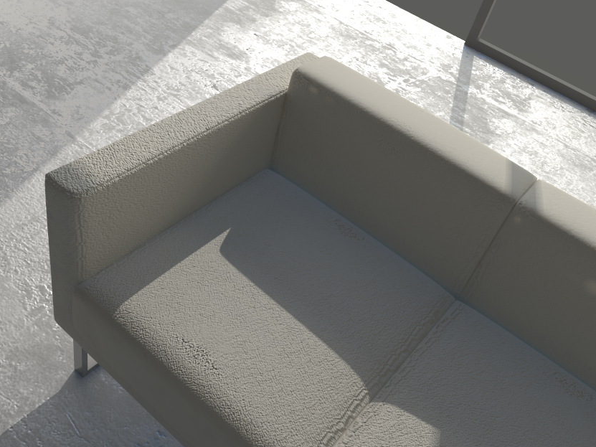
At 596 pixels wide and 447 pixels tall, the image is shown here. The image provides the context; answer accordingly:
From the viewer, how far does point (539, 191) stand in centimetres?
130

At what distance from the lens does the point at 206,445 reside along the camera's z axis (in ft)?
3.79

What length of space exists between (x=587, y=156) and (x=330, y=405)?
2.01m

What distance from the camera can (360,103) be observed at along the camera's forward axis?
1381mm

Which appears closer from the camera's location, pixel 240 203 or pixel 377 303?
pixel 377 303

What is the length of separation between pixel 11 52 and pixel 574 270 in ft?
6.90

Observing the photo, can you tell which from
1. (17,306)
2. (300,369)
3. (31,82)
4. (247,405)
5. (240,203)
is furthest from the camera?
(31,82)

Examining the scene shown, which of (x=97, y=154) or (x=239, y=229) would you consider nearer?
(x=97, y=154)

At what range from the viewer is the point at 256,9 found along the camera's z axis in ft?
9.95

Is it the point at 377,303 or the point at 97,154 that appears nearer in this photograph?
the point at 97,154

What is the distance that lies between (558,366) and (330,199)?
2.01 ft

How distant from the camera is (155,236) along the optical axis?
54.2 inches

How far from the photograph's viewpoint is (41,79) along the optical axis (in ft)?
7.49

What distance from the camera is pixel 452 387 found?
1248 millimetres

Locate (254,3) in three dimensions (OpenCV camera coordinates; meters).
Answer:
(-0.21, -1.07, 3.07)

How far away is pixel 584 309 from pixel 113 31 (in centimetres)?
214

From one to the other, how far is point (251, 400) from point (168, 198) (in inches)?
18.0

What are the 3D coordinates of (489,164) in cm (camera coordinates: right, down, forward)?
(39, -12, 132)

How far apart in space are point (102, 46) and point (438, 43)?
1.64 meters

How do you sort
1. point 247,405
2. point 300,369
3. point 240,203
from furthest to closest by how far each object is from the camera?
point 240,203
point 300,369
point 247,405

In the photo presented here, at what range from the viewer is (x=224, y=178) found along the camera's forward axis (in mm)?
1475

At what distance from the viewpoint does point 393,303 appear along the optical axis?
4.49 feet

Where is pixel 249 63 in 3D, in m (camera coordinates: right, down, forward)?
(-0.21, -0.68, 2.67)
